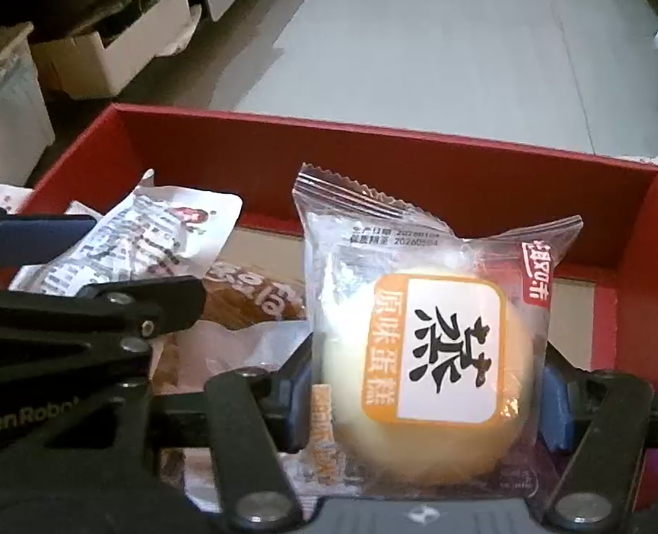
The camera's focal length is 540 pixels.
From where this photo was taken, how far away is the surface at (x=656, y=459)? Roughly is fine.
It's about 14 centimetres away.
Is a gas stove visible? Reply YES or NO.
NO
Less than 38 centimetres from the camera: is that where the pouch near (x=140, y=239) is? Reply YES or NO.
YES
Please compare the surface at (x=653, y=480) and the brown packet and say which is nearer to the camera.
It's the surface at (x=653, y=480).
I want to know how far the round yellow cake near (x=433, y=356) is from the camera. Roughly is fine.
The camera is 11 centimetres from the round yellow cake near (x=433, y=356).
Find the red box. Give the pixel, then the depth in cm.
(x=418, y=144), 23 centimetres
